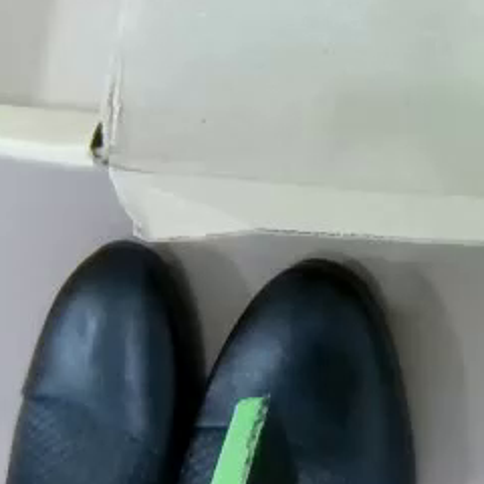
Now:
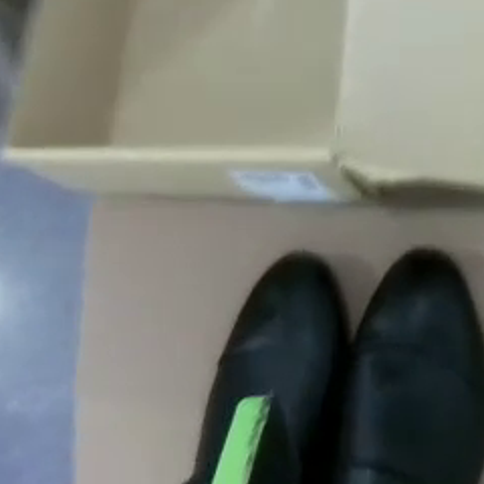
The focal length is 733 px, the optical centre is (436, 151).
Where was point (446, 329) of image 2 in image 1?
[344, 406]
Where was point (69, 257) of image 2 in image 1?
hidden
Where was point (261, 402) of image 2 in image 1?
on the gripper
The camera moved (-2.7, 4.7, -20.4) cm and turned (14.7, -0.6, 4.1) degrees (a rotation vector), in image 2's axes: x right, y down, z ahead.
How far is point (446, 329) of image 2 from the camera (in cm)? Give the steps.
Match in image 1: (344, 406)
Lens distortion: too large to triangulate
Estimated depth ≈ 41.9 cm
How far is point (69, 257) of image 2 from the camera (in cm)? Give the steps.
Match in image 1: hidden, so can't triangulate
Estimated depth ≈ 147.3 cm
